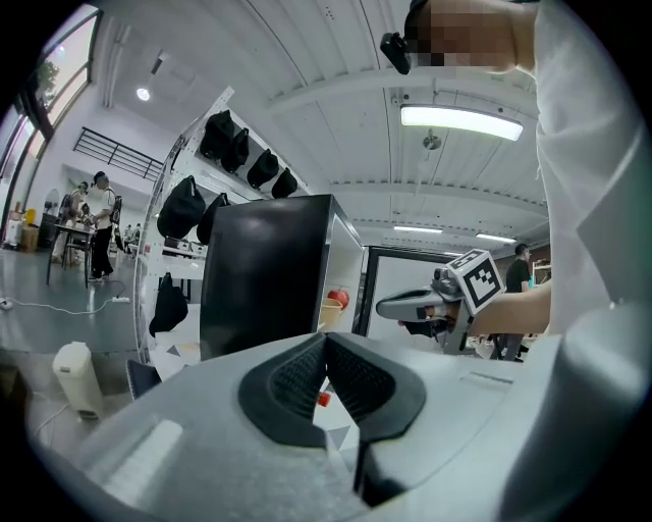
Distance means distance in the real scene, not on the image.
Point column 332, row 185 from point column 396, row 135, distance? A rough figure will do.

6 ft

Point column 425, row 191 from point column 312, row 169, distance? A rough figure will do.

7 ft

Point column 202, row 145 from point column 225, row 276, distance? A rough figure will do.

2 ft

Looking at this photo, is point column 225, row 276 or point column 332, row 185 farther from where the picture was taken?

Point column 332, row 185

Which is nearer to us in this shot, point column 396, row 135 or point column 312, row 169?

Point column 396, row 135

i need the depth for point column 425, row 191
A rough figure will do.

8 ft

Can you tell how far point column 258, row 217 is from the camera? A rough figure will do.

1 ft

